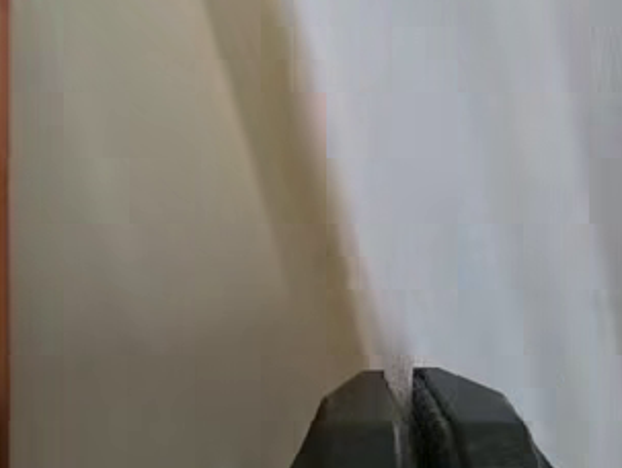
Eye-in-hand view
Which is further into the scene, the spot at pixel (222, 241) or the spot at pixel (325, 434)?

spot at pixel (222, 241)

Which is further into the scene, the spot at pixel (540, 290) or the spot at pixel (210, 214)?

spot at pixel (540, 290)

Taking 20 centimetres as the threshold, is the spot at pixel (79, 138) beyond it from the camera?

No

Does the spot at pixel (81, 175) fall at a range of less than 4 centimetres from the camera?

No

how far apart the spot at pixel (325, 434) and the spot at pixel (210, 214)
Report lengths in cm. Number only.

3.7

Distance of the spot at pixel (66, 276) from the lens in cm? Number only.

8.8

